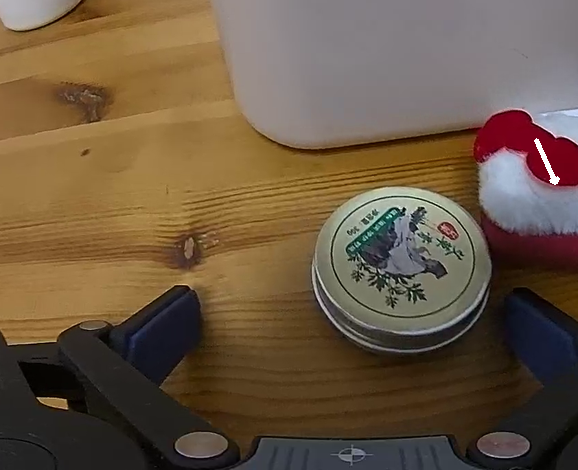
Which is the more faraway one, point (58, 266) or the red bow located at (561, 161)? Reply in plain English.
Between the red bow located at (561, 161) and point (58, 266), the one that lies farther from the camera is point (58, 266).

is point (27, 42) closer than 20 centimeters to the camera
no

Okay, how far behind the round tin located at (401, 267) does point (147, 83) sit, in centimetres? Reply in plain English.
Subtracting the depth of the round tin located at (401, 267) from that of point (147, 83) gives 8.9 centimeters.

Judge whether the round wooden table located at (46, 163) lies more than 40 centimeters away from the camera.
no

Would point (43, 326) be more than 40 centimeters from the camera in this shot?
no

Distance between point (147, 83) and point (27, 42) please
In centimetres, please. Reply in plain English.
The 3D distance between point (147, 83) and point (27, 42) comes to 11.0 centimeters.

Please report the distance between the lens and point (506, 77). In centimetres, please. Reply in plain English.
Point (506, 77) sits 16.2 centimeters from the camera.

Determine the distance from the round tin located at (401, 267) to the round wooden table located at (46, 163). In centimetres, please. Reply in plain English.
The round tin located at (401, 267) and the round wooden table located at (46, 163) sit about 16.1 centimeters from each other.

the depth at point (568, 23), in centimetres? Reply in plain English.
Point (568, 23) appears at a camera distance of 14.1 centimeters.

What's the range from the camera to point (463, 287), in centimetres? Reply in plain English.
In camera coordinates, point (463, 287) has a depth of 13.7 centimeters.

